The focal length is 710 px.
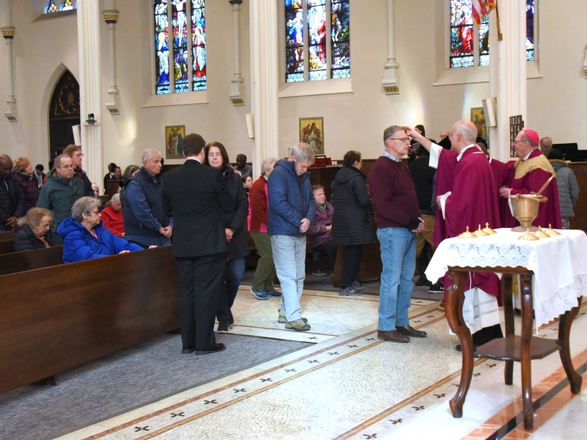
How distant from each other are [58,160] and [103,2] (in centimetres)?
1319

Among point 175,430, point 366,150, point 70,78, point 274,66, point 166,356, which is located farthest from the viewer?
point 70,78

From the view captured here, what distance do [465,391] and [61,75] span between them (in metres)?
18.7

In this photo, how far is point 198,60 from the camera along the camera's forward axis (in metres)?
18.4

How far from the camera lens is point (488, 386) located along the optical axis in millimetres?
4319

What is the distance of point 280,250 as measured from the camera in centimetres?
600

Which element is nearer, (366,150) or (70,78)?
(366,150)

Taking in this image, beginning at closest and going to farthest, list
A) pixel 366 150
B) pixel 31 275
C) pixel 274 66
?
pixel 31 275 → pixel 274 66 → pixel 366 150

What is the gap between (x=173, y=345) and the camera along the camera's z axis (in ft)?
18.9

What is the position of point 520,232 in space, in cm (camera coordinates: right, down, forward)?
(127, 7, 399)

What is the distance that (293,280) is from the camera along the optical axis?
6.00 metres

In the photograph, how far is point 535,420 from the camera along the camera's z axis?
371 cm

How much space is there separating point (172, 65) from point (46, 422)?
15685 millimetres

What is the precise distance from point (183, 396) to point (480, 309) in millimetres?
2102

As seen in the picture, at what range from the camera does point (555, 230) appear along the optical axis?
3.98 meters

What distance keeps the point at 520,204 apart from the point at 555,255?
0.40 metres

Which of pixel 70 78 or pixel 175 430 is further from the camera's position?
pixel 70 78

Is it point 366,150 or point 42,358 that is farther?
point 366,150

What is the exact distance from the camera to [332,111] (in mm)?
16274

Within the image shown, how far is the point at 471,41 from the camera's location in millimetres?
15032

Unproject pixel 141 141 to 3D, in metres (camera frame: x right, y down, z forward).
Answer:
(-4.06, -2.11, 19.00)

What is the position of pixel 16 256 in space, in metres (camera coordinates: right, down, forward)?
(-2.16, 0.28, 5.53)

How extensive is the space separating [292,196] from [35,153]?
16481 millimetres
